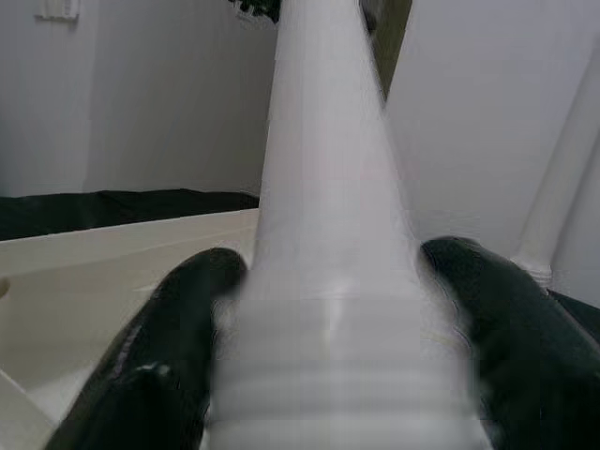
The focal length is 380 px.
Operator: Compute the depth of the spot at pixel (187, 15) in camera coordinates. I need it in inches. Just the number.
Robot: 33.7
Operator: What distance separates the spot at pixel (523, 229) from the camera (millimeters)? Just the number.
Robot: 473
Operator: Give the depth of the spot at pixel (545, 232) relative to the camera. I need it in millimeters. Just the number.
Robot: 467
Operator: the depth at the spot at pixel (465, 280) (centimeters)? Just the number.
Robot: 7.1
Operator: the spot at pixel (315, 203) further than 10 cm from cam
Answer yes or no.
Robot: no
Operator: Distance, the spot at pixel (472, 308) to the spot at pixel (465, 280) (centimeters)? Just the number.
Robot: 0.6
